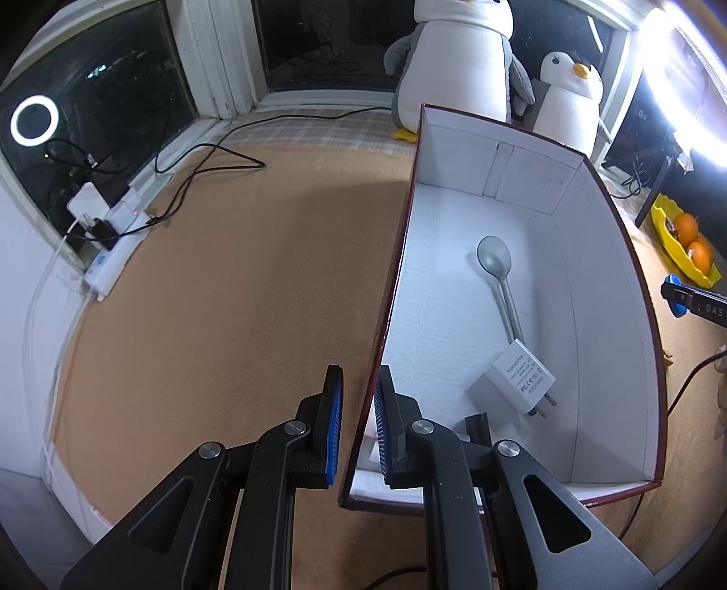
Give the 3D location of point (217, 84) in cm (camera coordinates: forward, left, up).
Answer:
(36.2, 27.0, 41.7)

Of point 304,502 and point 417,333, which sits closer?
point 304,502

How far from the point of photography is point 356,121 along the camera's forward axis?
390 millimetres

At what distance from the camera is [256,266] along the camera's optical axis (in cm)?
25.2

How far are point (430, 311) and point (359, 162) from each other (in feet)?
0.726

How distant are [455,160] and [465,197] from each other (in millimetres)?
46

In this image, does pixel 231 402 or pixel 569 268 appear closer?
pixel 231 402

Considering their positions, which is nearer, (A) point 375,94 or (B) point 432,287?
(B) point 432,287

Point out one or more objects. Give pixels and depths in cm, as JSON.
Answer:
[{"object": "grey spoon", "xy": [495, 256], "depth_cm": 23.2}, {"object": "white charger plug", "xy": [520, 379], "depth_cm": 16.9}, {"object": "red box", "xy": [443, 302], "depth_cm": 22.6}]

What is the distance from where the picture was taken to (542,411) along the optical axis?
17.8 centimetres

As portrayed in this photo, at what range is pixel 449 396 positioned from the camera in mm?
190

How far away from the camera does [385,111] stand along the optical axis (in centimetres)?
41.0

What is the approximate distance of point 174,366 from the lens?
205 millimetres

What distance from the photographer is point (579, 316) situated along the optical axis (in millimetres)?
207

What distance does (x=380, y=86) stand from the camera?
1.331ft

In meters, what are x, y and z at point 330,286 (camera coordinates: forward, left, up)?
(0.239, 0.024, 0.013)

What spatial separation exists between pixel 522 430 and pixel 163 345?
319 mm

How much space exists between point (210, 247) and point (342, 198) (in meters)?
0.154
